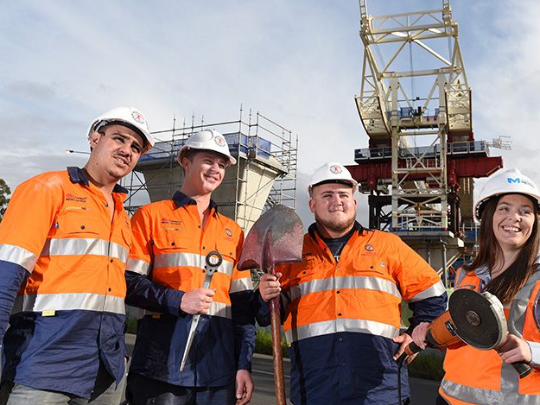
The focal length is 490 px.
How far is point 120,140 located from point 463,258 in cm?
3977

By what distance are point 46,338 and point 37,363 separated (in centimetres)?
11

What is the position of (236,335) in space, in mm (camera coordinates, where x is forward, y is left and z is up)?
(2915, 198, -786)

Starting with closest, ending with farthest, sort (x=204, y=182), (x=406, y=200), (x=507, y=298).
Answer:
(x=507, y=298)
(x=204, y=182)
(x=406, y=200)

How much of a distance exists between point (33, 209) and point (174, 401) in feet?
3.97

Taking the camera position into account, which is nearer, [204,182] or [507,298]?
[507,298]

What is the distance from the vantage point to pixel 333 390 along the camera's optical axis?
2539 millimetres

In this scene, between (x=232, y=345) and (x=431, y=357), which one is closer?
(x=232, y=345)

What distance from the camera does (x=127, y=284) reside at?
268 cm

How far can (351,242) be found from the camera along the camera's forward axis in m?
2.88

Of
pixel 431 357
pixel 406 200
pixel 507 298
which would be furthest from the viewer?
pixel 406 200

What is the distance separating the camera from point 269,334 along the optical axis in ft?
37.5

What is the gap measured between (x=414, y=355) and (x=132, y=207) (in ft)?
91.6

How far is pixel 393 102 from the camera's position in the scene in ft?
110

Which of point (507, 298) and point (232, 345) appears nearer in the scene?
point (507, 298)

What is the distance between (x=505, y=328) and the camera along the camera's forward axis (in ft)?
5.66

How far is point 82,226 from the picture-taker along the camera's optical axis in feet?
8.06

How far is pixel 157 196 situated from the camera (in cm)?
2866

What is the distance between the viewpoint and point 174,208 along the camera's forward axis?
2.97 metres

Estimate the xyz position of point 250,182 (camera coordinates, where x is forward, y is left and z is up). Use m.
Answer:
(27.12, 1.03, 1.09)

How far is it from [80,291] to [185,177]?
1117 millimetres

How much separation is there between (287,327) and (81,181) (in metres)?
1.43

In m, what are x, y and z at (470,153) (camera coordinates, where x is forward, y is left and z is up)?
(33.75, -13.92, 3.42)
